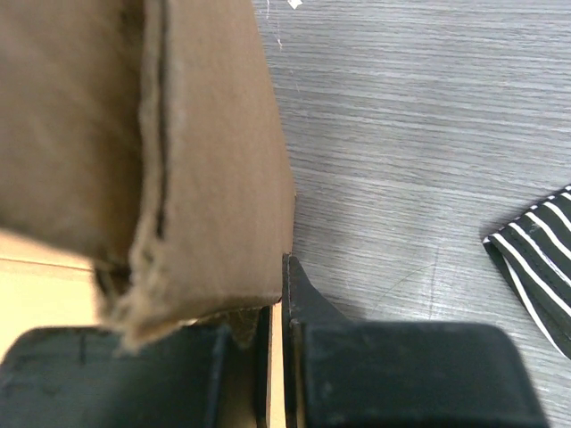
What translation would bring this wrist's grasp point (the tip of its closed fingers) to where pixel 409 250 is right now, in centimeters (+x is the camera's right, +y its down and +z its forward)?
(7.3, 0.0, 4.5)

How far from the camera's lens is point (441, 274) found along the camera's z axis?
19.1 centimetres

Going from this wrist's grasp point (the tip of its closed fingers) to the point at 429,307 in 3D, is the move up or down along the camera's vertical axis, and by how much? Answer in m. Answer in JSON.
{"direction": "down", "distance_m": 0.032}

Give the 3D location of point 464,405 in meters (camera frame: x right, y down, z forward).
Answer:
(0.016, 0.016, 0.030)

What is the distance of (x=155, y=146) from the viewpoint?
63 millimetres

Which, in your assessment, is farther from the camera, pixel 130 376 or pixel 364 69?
pixel 364 69

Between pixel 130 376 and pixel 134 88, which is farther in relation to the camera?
pixel 134 88

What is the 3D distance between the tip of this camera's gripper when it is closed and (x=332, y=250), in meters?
0.06

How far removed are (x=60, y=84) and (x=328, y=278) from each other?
17.3cm

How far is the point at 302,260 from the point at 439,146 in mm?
99

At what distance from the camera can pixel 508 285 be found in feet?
0.61

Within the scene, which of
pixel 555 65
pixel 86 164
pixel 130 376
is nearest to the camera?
pixel 130 376

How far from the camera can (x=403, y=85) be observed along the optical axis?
0.19 metres

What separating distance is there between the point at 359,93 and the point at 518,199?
0.10m

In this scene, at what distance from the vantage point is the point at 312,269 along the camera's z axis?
0.676ft

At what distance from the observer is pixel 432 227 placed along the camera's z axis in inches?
7.52

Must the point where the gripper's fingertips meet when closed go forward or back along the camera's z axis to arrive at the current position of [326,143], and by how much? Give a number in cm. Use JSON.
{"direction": "forward", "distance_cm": 5.2}

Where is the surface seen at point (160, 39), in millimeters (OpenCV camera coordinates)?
(-22, -32, 62)

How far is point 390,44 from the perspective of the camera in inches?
7.51

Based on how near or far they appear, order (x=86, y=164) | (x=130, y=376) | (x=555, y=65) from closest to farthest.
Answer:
1. (x=130, y=376)
2. (x=86, y=164)
3. (x=555, y=65)

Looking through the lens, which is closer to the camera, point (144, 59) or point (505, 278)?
point (144, 59)

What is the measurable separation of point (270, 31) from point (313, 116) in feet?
0.19

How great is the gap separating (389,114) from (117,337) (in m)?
0.19

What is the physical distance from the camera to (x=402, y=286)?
0.643 feet

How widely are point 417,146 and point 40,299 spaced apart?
0.24 meters

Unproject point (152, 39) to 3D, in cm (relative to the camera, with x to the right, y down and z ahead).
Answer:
(-2.3, -3.2, 6.2)

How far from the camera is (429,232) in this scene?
7.54 inches
